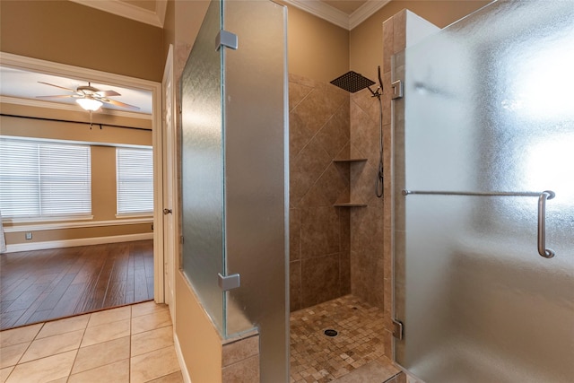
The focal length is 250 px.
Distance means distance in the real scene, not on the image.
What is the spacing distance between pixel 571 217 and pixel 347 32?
8.26 ft

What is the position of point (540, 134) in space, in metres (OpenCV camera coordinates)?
(1.06, -0.24, 1.06)

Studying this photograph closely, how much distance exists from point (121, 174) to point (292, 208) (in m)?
5.10

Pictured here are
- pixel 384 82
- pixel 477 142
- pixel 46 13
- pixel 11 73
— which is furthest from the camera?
pixel 11 73

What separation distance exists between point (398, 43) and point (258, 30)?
3.17 feet

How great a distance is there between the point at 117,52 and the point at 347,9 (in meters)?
2.29

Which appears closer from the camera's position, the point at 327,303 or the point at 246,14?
the point at 246,14

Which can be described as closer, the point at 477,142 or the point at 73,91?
the point at 477,142

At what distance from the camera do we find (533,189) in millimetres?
1072

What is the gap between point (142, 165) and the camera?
5.95 m

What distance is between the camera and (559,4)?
39.9 inches

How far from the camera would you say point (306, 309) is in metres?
2.34

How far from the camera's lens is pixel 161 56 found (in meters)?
2.56

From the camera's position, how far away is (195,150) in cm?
145

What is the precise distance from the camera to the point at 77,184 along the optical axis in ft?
17.2

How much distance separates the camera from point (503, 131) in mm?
1159

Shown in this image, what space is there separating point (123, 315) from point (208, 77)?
2461 mm

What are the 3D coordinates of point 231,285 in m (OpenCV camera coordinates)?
(-0.21, 0.36, 0.96)

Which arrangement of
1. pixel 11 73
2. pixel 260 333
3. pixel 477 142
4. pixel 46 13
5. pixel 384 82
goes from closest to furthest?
pixel 260 333 < pixel 477 142 < pixel 384 82 < pixel 46 13 < pixel 11 73

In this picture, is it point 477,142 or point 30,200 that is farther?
point 30,200

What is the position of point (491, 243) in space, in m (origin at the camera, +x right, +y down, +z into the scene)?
(0.97, 0.25, 1.21)

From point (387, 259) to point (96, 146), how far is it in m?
6.15

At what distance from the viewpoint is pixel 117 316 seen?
7.93 feet
